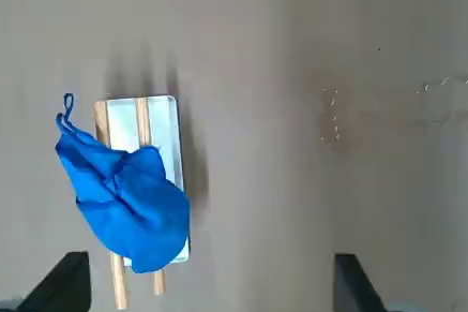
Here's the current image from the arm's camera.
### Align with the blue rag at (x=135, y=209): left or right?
left

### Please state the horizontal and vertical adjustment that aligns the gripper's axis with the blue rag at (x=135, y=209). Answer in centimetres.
10.4 left, then 7.5 down

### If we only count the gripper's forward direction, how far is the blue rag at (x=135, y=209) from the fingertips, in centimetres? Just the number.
27.8

